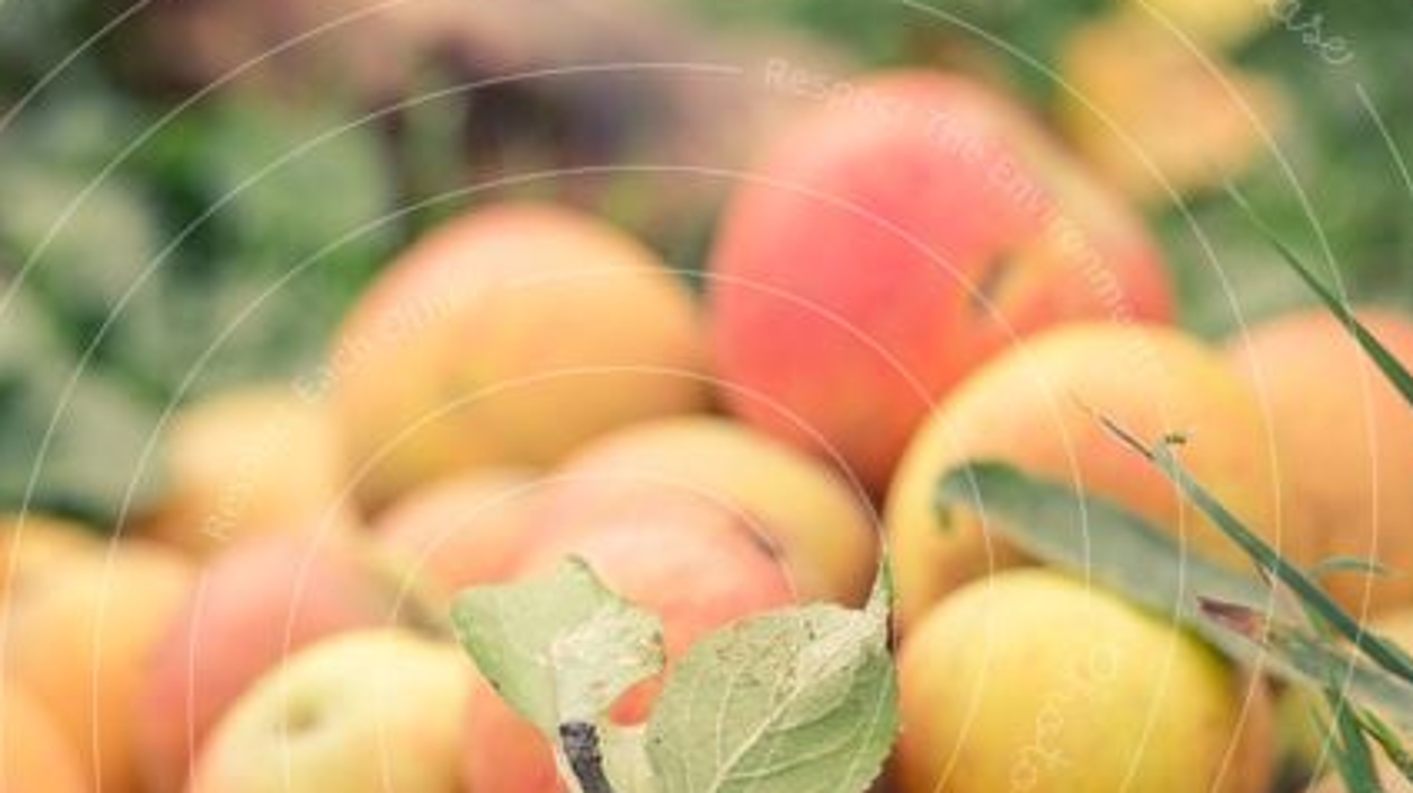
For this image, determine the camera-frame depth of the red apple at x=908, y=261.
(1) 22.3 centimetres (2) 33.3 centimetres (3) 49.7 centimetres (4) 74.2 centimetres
4
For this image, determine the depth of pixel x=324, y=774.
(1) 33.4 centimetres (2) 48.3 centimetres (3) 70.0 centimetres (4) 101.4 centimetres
3
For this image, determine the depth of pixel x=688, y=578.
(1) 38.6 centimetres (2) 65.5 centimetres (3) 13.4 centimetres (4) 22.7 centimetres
2
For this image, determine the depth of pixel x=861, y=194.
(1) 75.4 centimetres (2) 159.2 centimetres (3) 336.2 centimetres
1
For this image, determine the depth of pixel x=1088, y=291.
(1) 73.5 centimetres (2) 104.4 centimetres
1
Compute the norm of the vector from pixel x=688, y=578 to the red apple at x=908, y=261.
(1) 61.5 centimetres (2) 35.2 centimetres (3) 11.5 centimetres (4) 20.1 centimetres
3
